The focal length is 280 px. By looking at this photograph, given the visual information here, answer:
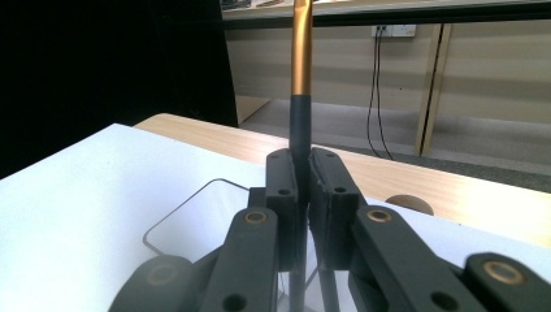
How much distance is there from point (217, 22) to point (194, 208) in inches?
45.54

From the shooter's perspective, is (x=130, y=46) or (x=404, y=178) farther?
(x=130, y=46)

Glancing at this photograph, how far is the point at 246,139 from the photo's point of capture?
1.558ft

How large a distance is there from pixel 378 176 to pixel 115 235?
31.2 centimetres

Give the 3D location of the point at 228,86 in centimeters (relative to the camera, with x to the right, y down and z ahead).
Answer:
(-22.4, -33.7, 136.1)

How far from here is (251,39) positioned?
1539 millimetres

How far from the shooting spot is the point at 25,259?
0.950ft

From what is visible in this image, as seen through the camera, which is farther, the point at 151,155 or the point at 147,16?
the point at 147,16

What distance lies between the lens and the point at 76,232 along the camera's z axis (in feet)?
1.026

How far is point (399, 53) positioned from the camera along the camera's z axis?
120.6 centimetres

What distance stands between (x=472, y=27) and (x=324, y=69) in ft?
2.027

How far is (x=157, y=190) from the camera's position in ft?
1.169

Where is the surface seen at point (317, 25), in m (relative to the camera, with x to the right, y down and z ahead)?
(0.145, -0.440, 0.945)

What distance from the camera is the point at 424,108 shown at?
4.207ft

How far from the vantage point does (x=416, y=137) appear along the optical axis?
1.422m

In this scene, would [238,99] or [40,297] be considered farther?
[238,99]

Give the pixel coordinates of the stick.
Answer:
(299, 85)

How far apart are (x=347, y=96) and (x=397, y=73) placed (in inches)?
10.30
